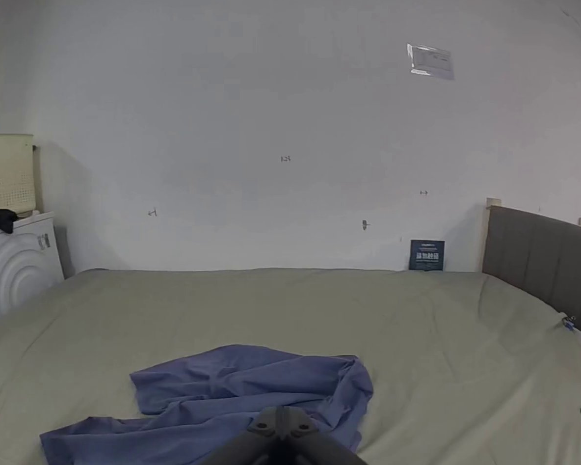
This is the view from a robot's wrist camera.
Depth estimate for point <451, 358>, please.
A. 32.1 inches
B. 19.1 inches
B
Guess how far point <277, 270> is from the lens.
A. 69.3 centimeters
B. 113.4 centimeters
B
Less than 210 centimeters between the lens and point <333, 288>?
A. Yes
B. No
A
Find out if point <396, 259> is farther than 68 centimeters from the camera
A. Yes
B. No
A
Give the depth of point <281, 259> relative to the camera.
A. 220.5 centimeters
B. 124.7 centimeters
B
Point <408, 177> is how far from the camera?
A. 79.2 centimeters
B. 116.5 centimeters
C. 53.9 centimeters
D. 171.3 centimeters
B
